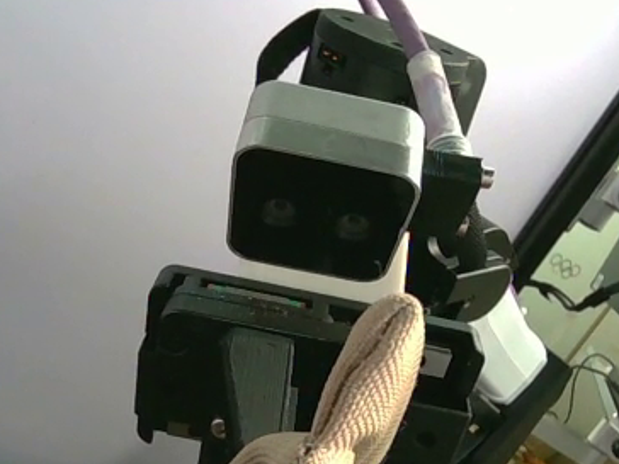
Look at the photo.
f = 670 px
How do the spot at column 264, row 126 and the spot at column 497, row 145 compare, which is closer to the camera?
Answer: spot at column 264, row 126
